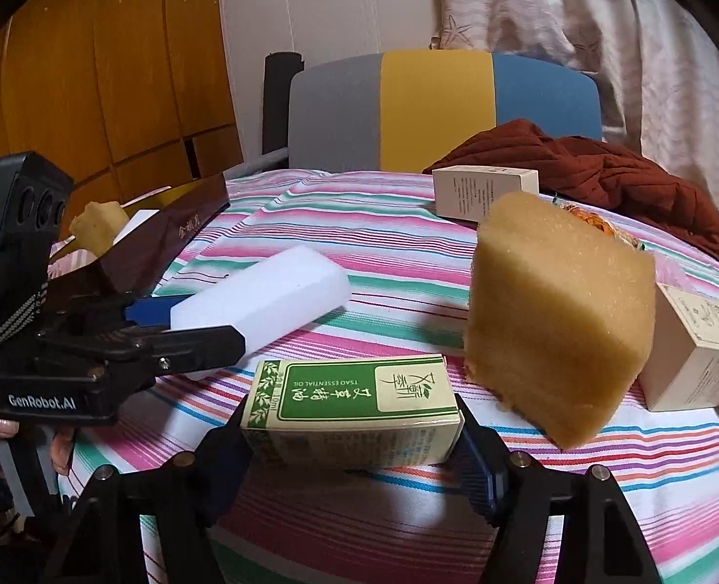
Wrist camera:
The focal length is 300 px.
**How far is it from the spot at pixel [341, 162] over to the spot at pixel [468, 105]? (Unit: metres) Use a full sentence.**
distance from the spot at pixel [341, 162] to the spot at pixel [468, 105] is roughly 0.477 meters

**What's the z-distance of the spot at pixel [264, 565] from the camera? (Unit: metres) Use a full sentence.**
The distance from the camera to the spot at pixel [264, 565] is 0.065 meters.

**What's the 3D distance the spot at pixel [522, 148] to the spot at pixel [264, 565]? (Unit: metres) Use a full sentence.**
A string stretched from the spot at pixel [522, 148] to the spot at pixel [264, 565] would measure 0.494 meters.

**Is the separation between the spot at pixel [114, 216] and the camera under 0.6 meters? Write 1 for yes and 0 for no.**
1

